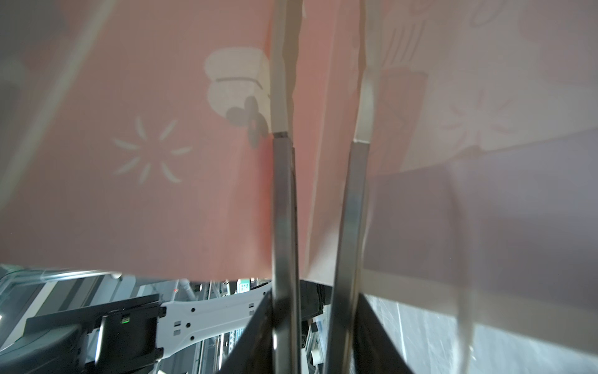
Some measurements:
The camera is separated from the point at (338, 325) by 3.1 in.
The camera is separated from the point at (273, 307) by 3.2 in.
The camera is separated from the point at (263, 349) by 2.8 in.
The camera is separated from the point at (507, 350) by 6.4 in.
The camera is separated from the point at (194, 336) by 12.2 in.
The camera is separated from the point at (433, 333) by 9.3 in.
